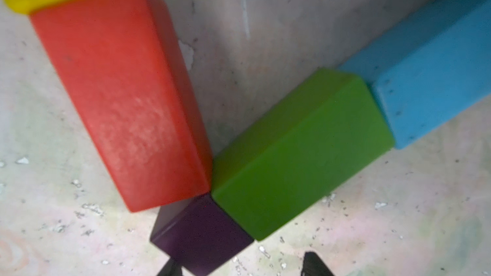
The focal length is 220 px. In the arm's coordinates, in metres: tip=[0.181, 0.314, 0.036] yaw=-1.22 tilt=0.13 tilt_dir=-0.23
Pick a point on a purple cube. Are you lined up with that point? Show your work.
Purple cube: pixel (201, 235)
Where the gripper would land: (234, 219)
Error right in the picture ≈ -0.014 m
Error up in the picture ≈ 0.017 m, ignoring height (the point only appears below the landing spot because of the viewpoint)
Picture right, in the arm's axes = (cos(yaw), sin(yaw)) = (cos(-1.22), sin(-1.22)) = (0.344, -0.939)
Picture up, in the arm's axes = (-sin(yaw), cos(yaw)) = (0.939, 0.344)
Move = error right × picture right + error up × picture up = -0.014 × (0.344, -0.939) + 0.017 × (0.939, 0.344) = (0.011, 0.019) m
Goal = tip + move = (0.181, 0.314) + (0.011, 0.019) = (0.192, 0.333) m
Distance to move = √(0.011² + 0.019²) = 0.022 m
Lined up (within 0.02 m)? 0.022 ≥ 0.02, so no
